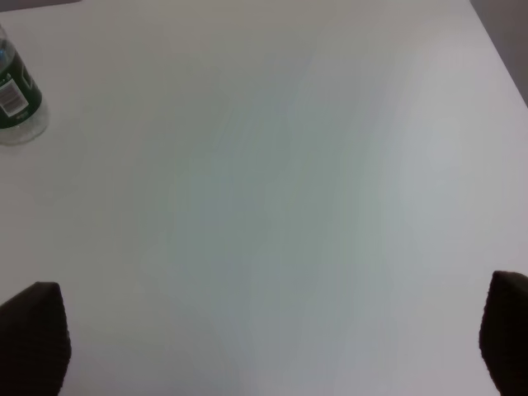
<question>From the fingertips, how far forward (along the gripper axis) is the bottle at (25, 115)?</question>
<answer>36.0 centimetres</answer>
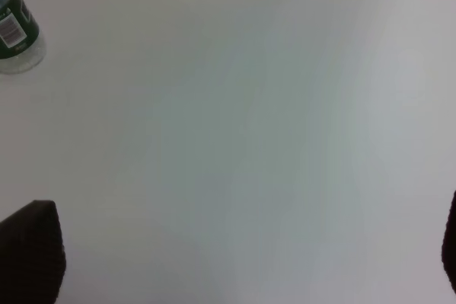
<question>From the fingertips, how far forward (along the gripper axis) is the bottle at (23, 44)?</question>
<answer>35.9 centimetres</answer>
